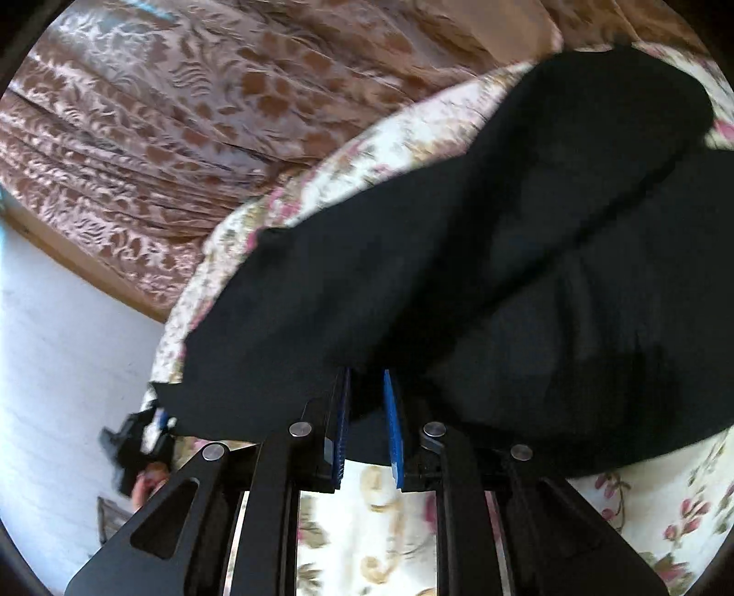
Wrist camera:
**Question:** At which pixel can you see the pants, and how far away, in cm?
**Answer:** column 505, row 257, 13.0 centimeters

